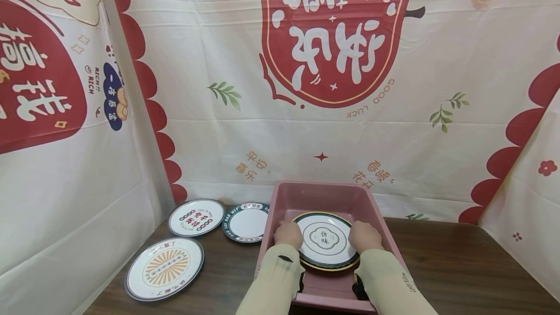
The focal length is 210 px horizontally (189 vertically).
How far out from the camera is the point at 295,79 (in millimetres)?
521

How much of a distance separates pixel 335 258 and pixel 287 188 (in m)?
0.269

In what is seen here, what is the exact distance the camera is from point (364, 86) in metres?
0.514

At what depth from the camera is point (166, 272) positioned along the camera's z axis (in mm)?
517

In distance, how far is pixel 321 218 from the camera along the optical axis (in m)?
0.629

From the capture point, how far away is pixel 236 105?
22.61 inches

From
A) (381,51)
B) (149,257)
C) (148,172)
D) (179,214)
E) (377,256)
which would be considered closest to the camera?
(377,256)

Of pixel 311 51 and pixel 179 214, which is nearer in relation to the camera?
pixel 311 51

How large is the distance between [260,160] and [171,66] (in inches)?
14.68

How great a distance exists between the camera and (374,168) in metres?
0.630

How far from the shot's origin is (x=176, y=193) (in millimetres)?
755

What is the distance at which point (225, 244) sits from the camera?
607mm

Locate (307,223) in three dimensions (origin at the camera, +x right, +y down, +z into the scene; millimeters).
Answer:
(106, 218, 615)

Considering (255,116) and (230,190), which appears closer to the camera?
(255,116)

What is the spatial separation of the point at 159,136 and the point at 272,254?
1.665ft

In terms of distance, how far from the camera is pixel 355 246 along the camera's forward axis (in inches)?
17.65

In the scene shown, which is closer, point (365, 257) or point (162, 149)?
point (365, 257)

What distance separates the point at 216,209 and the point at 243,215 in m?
0.292

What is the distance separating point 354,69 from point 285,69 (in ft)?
0.546

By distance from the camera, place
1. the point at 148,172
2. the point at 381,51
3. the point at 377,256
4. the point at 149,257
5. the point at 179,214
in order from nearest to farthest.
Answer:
the point at 377,256, the point at 381,51, the point at 149,257, the point at 148,172, the point at 179,214

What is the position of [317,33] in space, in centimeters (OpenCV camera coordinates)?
(10.2, -30.9, 46.7)

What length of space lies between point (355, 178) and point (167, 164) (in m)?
0.616

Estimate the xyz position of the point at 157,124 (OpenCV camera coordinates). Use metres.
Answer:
(-0.339, -0.108, 0.617)
